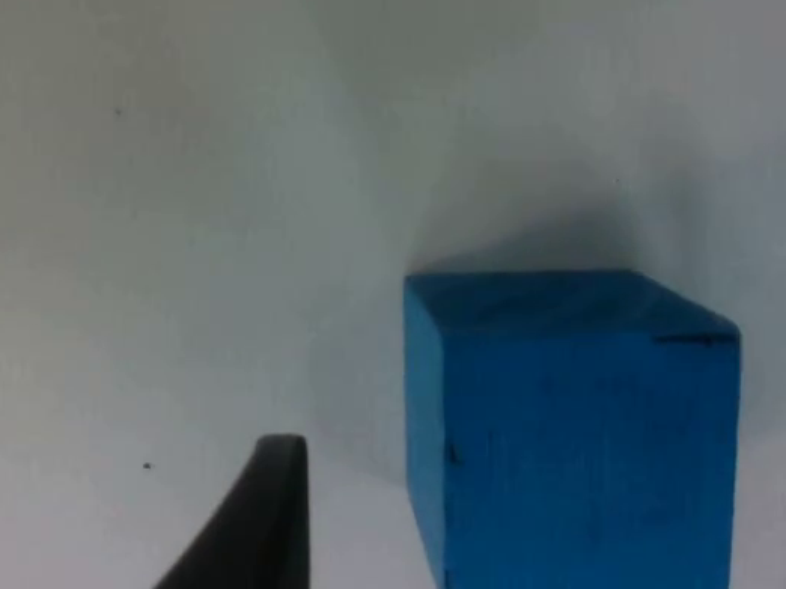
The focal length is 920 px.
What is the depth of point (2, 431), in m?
0.20
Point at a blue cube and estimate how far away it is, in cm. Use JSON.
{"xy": [572, 427], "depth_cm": 15.1}
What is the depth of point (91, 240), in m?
0.19
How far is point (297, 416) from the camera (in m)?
0.20
